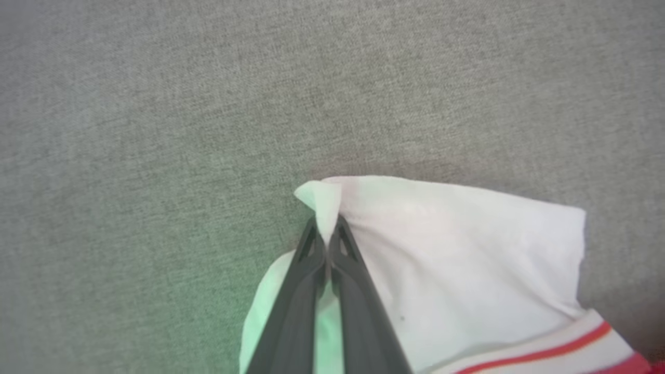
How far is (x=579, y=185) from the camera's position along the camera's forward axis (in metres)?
0.11

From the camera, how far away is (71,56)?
114mm

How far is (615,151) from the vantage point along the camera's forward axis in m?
0.11

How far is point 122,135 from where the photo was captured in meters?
0.11

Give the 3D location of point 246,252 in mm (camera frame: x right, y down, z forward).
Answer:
(-37, 32, 112)

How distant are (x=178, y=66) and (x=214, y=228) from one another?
7.4 centimetres

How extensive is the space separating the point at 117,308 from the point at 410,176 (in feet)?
0.48

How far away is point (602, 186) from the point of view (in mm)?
107

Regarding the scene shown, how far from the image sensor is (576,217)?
10.7 cm

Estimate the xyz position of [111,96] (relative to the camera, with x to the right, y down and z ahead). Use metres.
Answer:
(-0.100, -0.038, 0.113)

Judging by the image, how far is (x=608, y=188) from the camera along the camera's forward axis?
0.11 metres

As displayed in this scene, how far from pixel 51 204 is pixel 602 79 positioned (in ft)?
0.86

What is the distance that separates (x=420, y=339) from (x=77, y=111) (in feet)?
0.60

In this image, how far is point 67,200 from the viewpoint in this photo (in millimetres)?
115

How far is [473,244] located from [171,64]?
151 millimetres

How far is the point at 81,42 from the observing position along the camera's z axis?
11.4 centimetres

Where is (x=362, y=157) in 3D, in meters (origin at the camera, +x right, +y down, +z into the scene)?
(0.014, -0.010, 0.110)

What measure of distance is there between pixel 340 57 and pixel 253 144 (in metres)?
0.05
